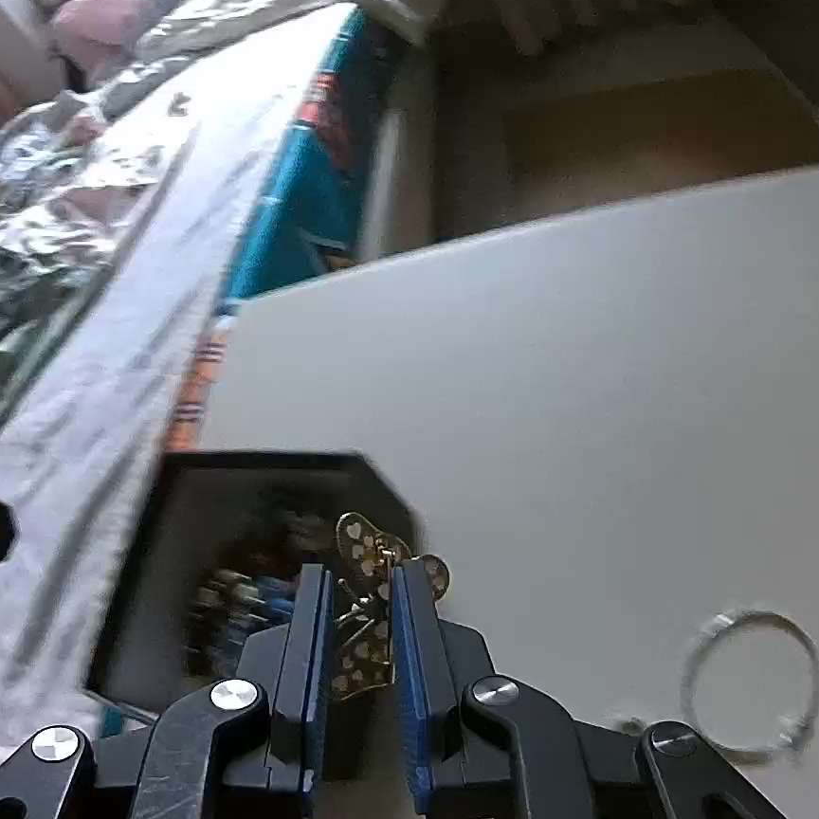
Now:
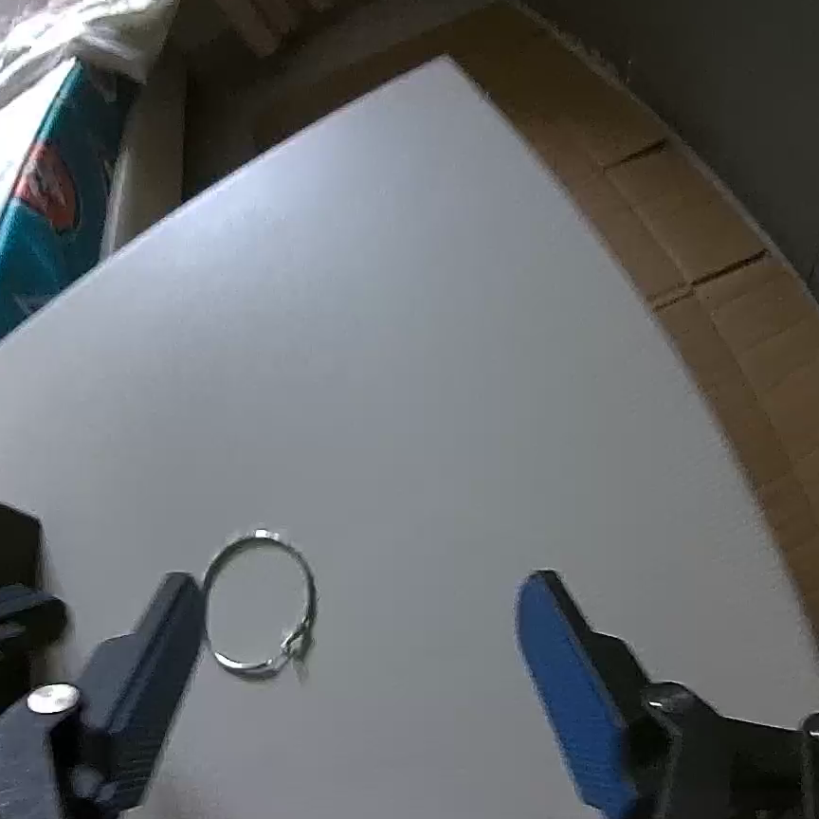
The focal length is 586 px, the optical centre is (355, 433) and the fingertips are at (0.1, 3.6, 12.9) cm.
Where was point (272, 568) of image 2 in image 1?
[778, 650]
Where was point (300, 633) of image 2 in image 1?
[802, 725]
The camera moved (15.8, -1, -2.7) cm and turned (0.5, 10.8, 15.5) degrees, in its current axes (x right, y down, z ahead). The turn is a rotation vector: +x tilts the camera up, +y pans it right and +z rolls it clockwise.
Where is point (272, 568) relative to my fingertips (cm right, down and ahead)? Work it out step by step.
Same point in image 1: (778, 650)
Lens distortion: too large to triangulate
Depth by eye ~ 20.4 cm
Right of the camera = (x - centre x) * depth / focal length = (272 - 355) * 20.4 / 586 = -2.9 cm
Down from the camera = (y - centre y) * depth / focal length = (568 - 433) * 20.4 / 586 = 4.7 cm
From the fingertips = (right, down, depth) - fingertips = (-2.9, 4.7, 20.4) - (0.1, 3.6, 12.9) = (-3.0, 1.1, 7.5) cm
Between the fingers? no
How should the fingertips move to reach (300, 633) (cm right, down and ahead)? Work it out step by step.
Same point in image 1: (802, 725)
Lens distortion: too large to triangulate
Depth by eye ~ 18.7 cm
Right of the camera ~ -1.8 cm
Down from the camera ~ 6.7 cm
From the fingertips = (right, down, depth) - fingertips = (-1.8, 6.7, 18.7) - (0.1, 3.6, 12.9) = (-1.9, 3.1, 5.8) cm
Between the fingers? no
